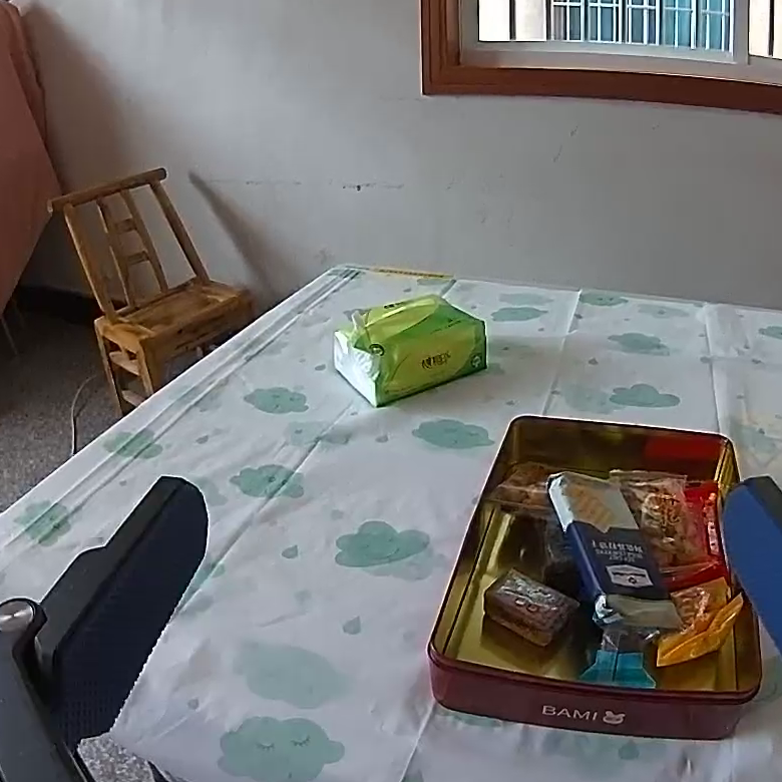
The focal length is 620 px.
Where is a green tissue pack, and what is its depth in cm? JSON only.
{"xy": [413, 351], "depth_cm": 59.6}
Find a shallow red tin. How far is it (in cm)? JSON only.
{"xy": [594, 712], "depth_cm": 26.1}
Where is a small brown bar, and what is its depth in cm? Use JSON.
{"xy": [530, 612], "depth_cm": 32.9}
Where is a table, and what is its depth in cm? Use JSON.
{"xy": [368, 526], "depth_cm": 43.3}
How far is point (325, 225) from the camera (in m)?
1.70
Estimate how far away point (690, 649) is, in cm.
28.9
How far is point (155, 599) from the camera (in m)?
0.09
